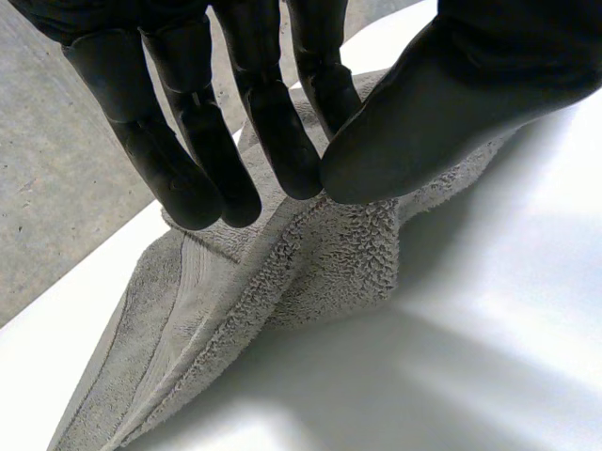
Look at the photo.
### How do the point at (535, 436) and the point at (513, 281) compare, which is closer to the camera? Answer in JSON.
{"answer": "point at (535, 436)"}

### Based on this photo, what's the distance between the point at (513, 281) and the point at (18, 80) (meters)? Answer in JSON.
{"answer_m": 0.694}

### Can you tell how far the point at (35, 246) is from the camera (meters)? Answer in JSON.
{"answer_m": 0.593}

